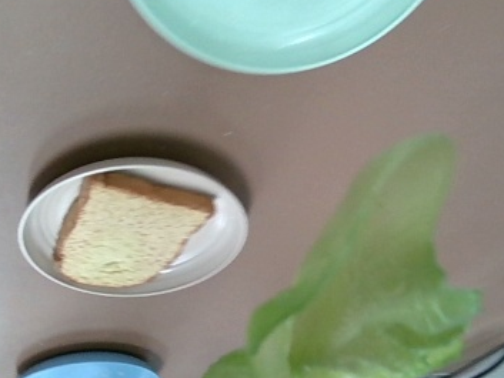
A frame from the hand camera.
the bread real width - 4.3 inches
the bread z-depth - 18.9 inches
